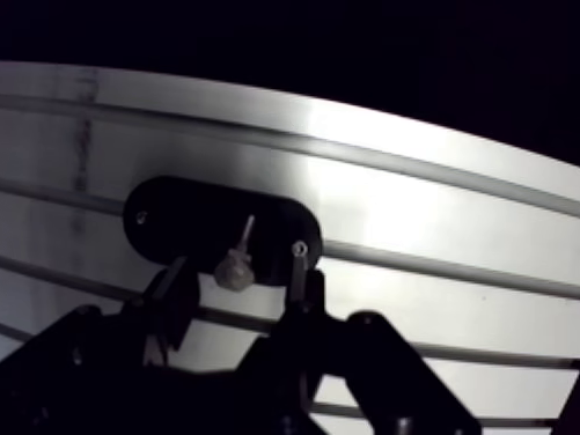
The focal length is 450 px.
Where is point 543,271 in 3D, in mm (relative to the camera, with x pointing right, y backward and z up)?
(147, -226, -31)

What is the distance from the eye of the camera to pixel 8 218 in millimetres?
233

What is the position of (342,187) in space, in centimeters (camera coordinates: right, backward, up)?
(2.6, -22.2, 1.5)

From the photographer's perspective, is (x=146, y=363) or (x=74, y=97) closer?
(x=146, y=363)

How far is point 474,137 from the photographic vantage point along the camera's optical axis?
0.214 m

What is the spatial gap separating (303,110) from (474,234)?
0.111 meters

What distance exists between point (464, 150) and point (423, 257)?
6.1cm

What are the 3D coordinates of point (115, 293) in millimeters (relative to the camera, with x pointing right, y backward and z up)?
(-104, -245, -44)

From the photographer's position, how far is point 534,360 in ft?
0.802

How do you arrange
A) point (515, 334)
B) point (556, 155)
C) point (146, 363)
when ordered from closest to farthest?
point (146, 363) → point (556, 155) → point (515, 334)

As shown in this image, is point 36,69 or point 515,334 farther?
point 515,334

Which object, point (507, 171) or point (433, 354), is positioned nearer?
point (507, 171)

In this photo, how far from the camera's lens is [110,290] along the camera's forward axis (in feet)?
0.803

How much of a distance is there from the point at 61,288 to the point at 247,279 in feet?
0.449

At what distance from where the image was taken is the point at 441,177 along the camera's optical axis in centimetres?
22.4

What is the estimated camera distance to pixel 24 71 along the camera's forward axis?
21.5cm

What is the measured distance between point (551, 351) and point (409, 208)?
0.452 ft

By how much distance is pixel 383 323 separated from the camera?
0.123m

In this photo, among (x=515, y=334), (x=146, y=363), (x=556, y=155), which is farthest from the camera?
(x=515, y=334)

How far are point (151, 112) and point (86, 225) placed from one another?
0.073 meters

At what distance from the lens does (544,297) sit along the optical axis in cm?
23.0

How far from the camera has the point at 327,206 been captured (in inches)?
8.82

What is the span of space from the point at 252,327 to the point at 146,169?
4.12 inches
